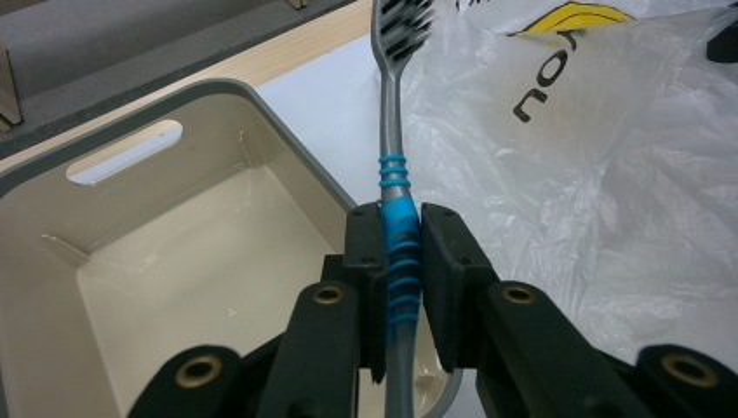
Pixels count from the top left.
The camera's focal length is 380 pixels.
From the lens, the surface at column 451, row 70 is about 33.4 centimeters away.
Relative to the camera, the surface at column 429, row 248 sits at a depth of 9.2 centimeters.
The estimated depth of the surface at column 296, row 251 from the camera is 29.3 centimeters.
The surface at column 451, row 249 appears at a camera distance of 8.2 centimeters.
The surface at column 20, row 269 has a depth from the camera of 24.1 centimeters.
The surface at column 538, row 337 is at a depth of 5.8 centimeters.
The distance from the camera to the surface at column 157, row 399 comes out to 5.1 centimeters.
